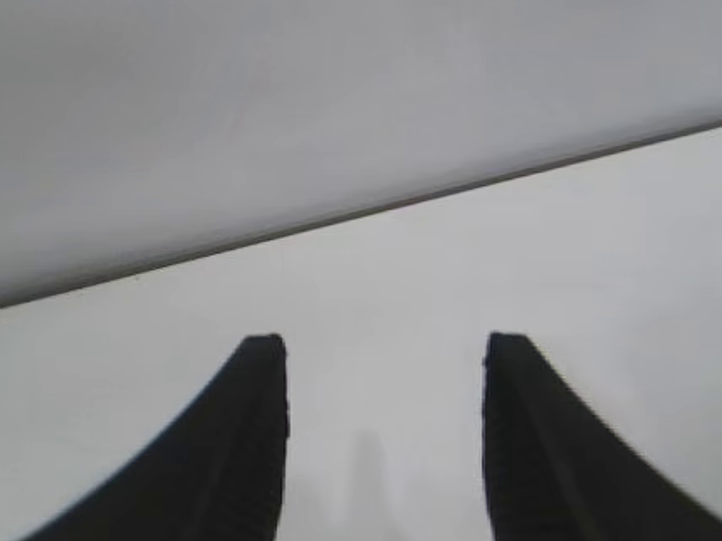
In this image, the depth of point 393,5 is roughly 24.2 centimetres.
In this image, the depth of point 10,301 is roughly 32.3 centimetres.
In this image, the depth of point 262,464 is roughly 10.5 centimetres.
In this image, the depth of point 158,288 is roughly 30.3 centimetres.
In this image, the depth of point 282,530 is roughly 27.2 centimetres.
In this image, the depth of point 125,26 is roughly 22.1 centimetres.
